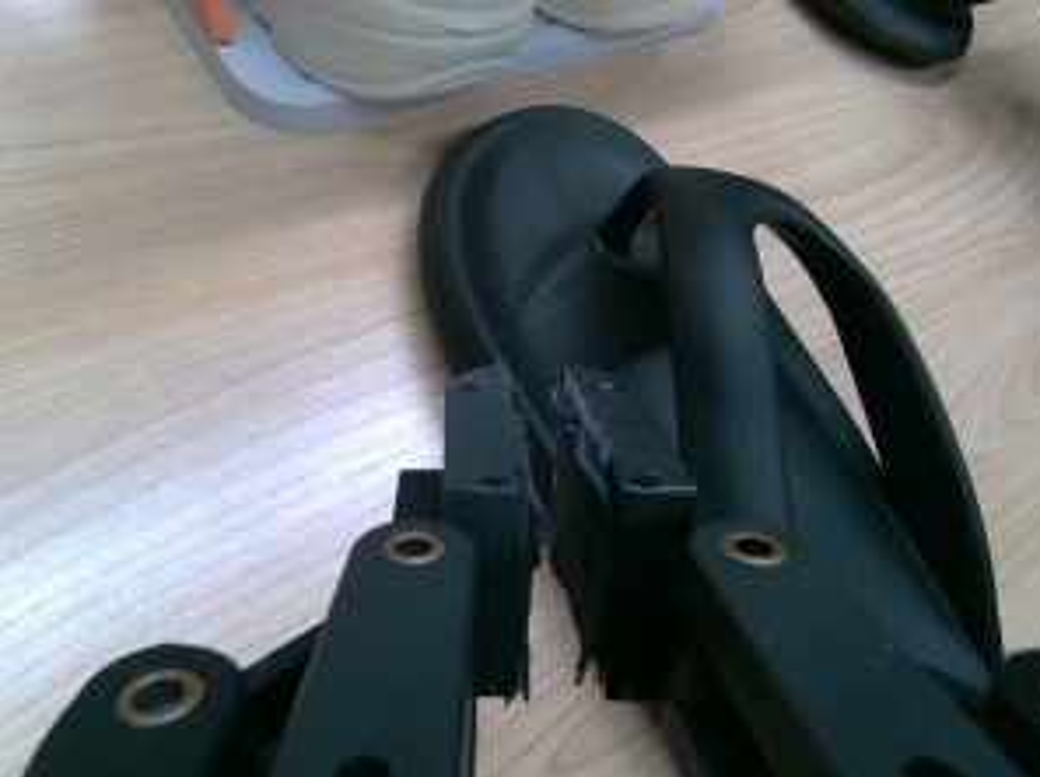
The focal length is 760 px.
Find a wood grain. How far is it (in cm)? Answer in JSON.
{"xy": [78, 362], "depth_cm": 19.4}
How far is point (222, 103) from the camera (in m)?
0.243
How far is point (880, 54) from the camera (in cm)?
38.5
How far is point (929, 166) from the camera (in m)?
0.356
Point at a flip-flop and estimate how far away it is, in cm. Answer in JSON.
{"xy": [558, 208], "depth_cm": 24.5}
